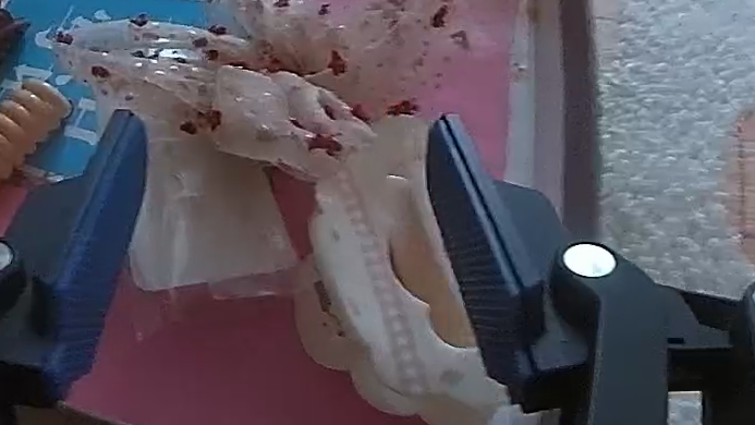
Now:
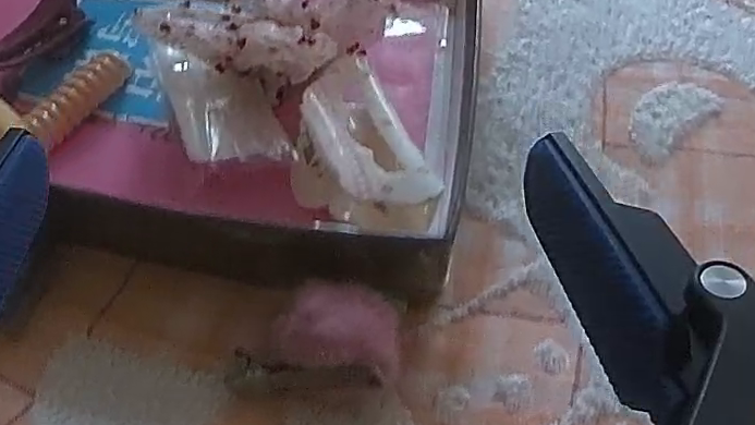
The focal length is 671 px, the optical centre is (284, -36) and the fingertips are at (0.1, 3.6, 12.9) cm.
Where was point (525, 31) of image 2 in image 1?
[632, 47]
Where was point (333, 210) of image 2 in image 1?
[361, 385]
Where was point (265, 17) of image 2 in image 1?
[259, 54]
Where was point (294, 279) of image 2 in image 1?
out of view
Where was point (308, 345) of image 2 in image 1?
out of view
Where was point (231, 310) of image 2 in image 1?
out of view
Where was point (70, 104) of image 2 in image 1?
out of view
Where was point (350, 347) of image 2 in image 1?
out of view
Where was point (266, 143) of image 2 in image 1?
[258, 247]
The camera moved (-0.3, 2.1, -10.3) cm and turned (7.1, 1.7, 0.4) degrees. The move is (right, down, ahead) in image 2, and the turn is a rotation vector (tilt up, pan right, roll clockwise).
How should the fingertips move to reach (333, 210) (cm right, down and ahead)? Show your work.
In image 1: (361, 385)
Lens distortion: too large to triangulate
Depth by eye ≈ 20.9 cm
Right of the camera ≈ 1.6 cm
Down from the camera ≈ 8.1 cm
From the fingertips = (right, down, depth) − fingertips = (1.6, 8.1, 20.9) − (0.1, 3.6, 12.9) = (1.5, 4.5, 8.0) cm
Between the fingers? no
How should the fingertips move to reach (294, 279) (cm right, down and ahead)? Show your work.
In image 1: out of view, so can't triangulate
Depth by eye ≈ 19.4 cm
Right of the camera ≈ 0.3 cm
Down from the camera ≈ 9.9 cm
From the fingertips = (right, down, depth) − fingertips = (0.3, 9.9, 19.4) − (0.1, 3.6, 12.9) = (0.2, 6.3, 6.5) cm
Between the fingers? no
